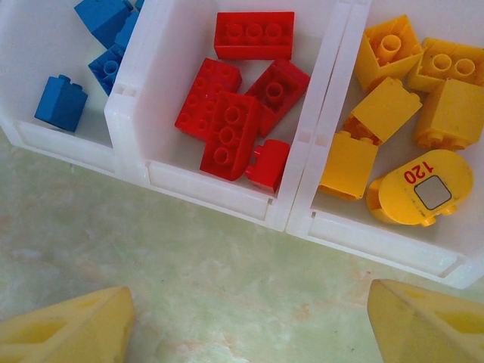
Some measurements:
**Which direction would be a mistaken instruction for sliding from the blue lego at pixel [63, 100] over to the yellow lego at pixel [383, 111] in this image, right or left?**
Left

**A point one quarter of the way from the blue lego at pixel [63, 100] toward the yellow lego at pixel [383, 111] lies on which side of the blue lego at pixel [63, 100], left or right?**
Right

